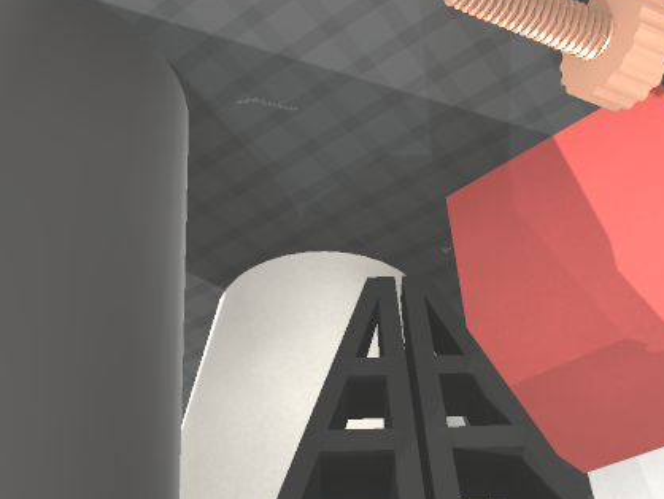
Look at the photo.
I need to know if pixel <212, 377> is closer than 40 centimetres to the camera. Yes.
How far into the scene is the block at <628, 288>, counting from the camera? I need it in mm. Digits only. 117
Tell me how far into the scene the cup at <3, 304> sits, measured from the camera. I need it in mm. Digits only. 75
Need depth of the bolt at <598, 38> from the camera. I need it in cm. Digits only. 11.3
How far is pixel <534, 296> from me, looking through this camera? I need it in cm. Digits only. 12.8
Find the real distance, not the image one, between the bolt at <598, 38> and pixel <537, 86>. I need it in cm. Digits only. 2.3
